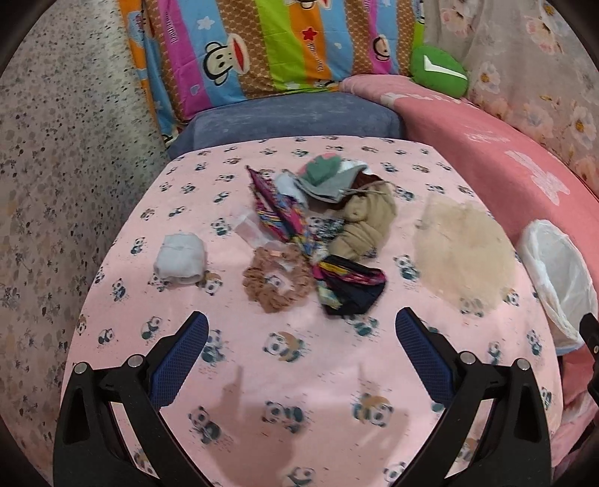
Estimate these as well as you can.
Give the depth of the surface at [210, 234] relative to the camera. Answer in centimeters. Looks like 30.3 centimeters.
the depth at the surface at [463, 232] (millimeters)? Approximately 261 millimeters.
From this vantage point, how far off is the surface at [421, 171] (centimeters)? Maybe 39.3 centimeters.
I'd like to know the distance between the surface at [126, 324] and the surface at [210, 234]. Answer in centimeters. Looks like 16.9 centimeters.
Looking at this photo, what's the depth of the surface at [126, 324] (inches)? I'd say 8.3 inches.
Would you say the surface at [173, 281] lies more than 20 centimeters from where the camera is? Yes.
